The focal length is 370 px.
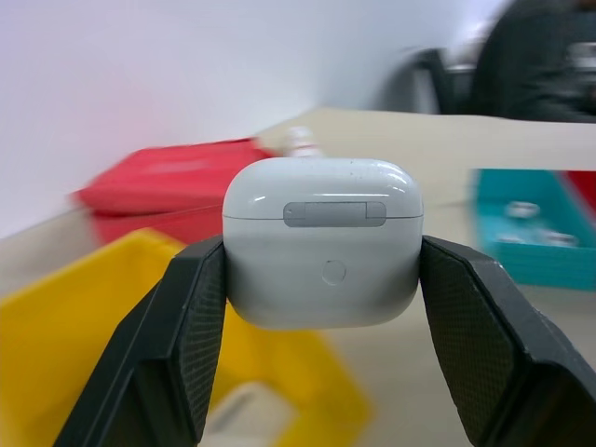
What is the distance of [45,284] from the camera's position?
0.712ft

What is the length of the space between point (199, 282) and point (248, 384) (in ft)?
0.49

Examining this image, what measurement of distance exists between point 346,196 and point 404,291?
1.14 inches

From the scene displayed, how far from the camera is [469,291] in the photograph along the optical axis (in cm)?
7.1

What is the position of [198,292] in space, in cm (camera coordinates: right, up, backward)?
(-2.0, -1.4, -7.3)

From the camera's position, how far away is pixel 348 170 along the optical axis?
91mm

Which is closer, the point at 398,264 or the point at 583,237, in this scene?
the point at 398,264

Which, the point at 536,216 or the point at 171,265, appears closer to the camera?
the point at 171,265

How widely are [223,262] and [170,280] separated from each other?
0.91 inches

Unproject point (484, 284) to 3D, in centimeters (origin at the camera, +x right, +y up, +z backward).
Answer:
(3.5, -1.1, -6.8)

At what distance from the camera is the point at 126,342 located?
6.1cm

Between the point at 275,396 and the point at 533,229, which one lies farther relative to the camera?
the point at 533,229

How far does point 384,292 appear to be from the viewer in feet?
0.30

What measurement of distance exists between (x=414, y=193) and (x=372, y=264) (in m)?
0.02

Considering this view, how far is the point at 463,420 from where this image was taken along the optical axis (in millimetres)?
72

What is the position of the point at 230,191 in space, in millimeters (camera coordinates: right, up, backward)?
(-16, 8, -91)

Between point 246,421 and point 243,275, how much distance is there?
12.4 cm

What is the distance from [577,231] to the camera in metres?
0.31

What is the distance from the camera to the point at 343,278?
9.0cm

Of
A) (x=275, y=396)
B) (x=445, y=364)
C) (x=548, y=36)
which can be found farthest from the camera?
(x=548, y=36)

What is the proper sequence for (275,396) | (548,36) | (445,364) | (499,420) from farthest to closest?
1. (548,36)
2. (275,396)
3. (445,364)
4. (499,420)

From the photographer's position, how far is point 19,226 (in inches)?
18.80

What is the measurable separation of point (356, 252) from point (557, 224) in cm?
34.5
